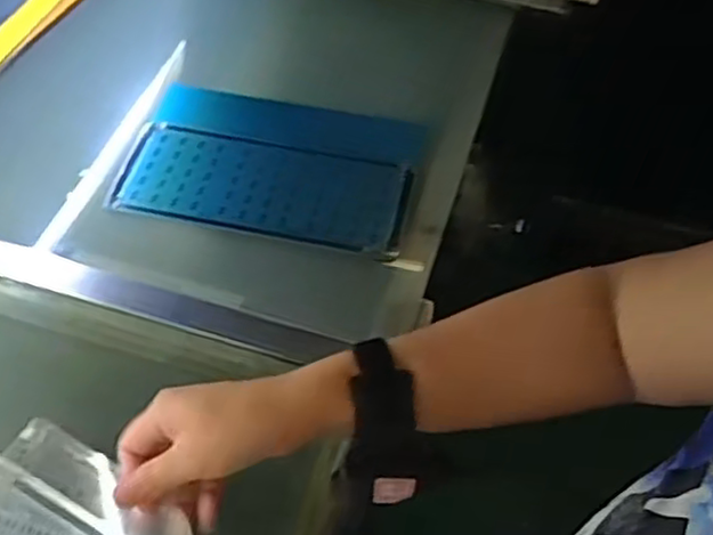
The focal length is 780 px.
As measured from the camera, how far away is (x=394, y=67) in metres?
1.251

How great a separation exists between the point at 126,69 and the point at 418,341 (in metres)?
0.879

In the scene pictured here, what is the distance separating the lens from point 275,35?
1151 millimetres

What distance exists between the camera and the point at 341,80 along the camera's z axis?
127.6cm

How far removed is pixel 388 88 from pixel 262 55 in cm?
22.2

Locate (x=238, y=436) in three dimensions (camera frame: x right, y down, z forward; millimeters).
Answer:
(-67, 96, 441)

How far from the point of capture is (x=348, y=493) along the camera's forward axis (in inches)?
18.43

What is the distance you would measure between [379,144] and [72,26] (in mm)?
583

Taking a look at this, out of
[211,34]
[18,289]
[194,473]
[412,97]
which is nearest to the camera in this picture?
[194,473]

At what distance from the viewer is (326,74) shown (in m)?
1.258

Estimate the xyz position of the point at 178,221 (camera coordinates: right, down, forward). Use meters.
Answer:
(-0.155, -0.040, 0.679)

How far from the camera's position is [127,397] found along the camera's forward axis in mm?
566

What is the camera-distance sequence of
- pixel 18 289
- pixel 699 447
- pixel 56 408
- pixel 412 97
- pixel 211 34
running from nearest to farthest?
pixel 699 447 → pixel 56 408 → pixel 18 289 → pixel 211 34 → pixel 412 97

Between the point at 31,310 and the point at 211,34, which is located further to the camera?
the point at 211,34

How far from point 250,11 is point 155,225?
20.36 inches

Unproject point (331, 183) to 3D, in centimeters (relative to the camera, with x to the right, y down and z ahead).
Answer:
(-2.4, -8.0, 73.8)

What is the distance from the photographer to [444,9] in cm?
110.7

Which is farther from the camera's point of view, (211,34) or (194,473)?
(211,34)

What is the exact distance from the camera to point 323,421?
457 millimetres

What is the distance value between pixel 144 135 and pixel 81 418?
0.310m

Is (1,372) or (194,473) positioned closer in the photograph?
(194,473)

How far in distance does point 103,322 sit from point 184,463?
0.675 feet

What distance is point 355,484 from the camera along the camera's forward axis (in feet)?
1.526
